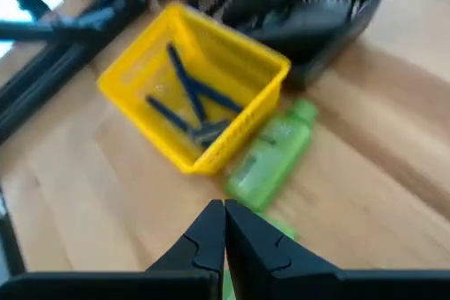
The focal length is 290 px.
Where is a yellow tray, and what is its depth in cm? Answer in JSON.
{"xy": [226, 60], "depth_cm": 27.8}
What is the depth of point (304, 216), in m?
0.22
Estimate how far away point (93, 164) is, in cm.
32.5
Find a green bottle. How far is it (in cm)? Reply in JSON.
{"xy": [278, 147], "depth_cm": 22.6}
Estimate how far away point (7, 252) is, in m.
0.32
